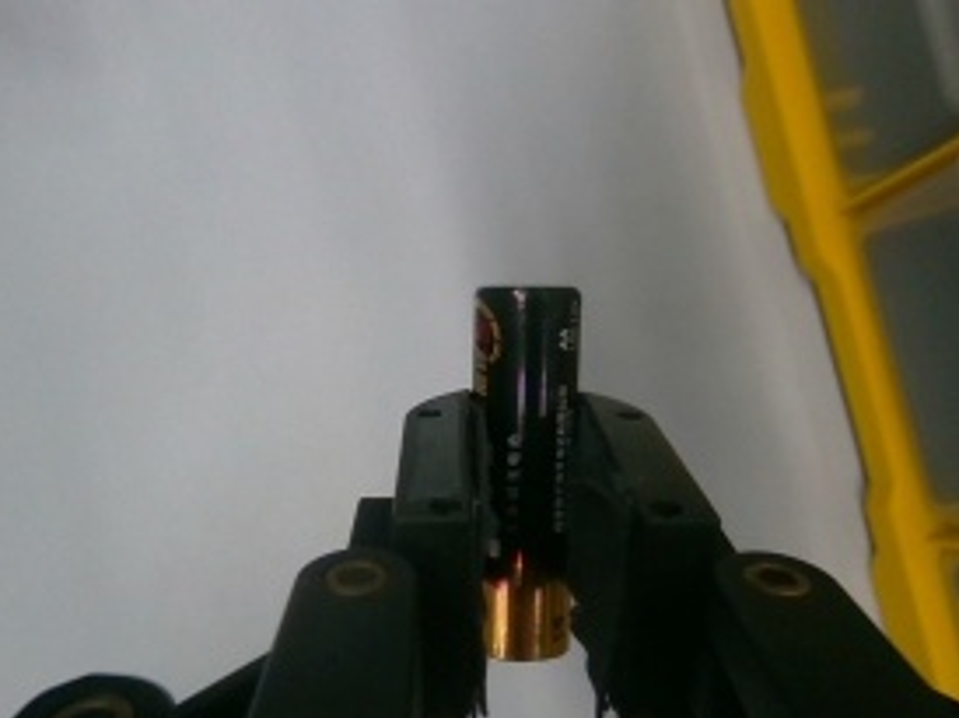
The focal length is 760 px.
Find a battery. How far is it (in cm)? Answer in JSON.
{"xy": [526, 316], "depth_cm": 9.6}
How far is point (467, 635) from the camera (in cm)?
7.7
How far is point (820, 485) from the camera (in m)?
0.29
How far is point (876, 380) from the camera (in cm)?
27.0
